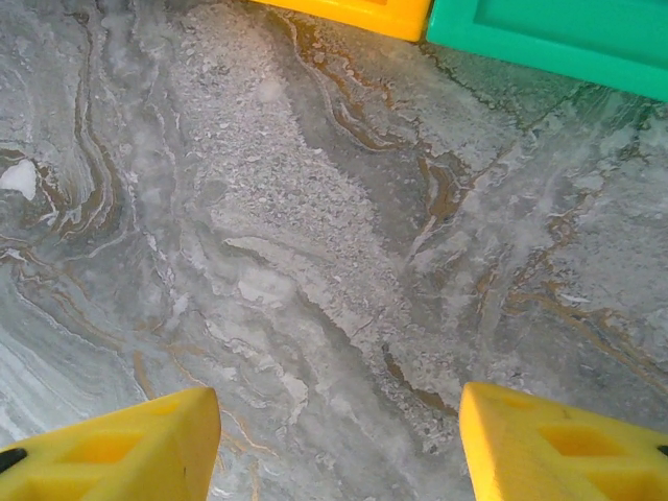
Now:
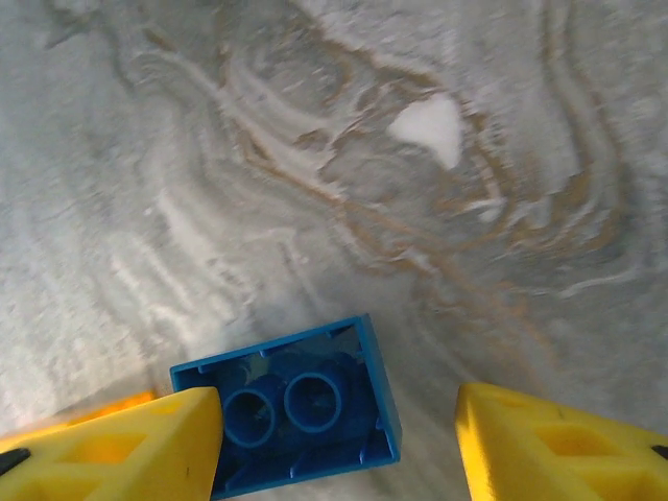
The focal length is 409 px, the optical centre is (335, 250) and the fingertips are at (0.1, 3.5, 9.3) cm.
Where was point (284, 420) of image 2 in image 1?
out of view
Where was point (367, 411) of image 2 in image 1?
out of view
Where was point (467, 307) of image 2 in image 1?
[41, 275]
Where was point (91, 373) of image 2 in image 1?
out of view
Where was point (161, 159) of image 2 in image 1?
out of view
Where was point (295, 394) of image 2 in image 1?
out of view
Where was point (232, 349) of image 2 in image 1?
out of view
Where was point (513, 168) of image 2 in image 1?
[62, 193]
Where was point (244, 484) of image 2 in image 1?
out of view
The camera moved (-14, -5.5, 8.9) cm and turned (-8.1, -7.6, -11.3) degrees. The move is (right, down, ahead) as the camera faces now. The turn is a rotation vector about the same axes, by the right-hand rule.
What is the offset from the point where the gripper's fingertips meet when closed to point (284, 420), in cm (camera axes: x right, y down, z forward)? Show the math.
In image 1: out of view, so can't triangulate
Depth ≈ 10.3 cm
Right of the camera = (x - centre x) * depth / focal length = (284 - 335) * 10.3 / 409 = -1.3 cm
Down from the camera = (y - centre y) * depth / focal length = (420 - 250) * 10.3 / 409 = 4.3 cm
Offset = (right, down, depth) - fingertips = (-1.3, 4.3, 10.3) - (0.1, 3.5, 9.3) = (-1.4, 0.8, 1.0) cm
Between the fingers? maybe
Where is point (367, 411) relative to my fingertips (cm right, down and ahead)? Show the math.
In image 1: out of view, so can't triangulate
Depth ≈ 10.2 cm
Right of the camera = (x - centre x) * depth / focal length = (367 - 335) * 10.2 / 409 = 0.8 cm
Down from the camera = (y - centre y) * depth / focal length = (411 - 250) * 10.2 / 409 = 4.0 cm
Offset = (right, down, depth) - fingertips = (0.8, 4.0, 10.2) - (0.1, 3.5, 9.3) = (0.7, 0.5, 0.9) cm
Between the fingers? maybe
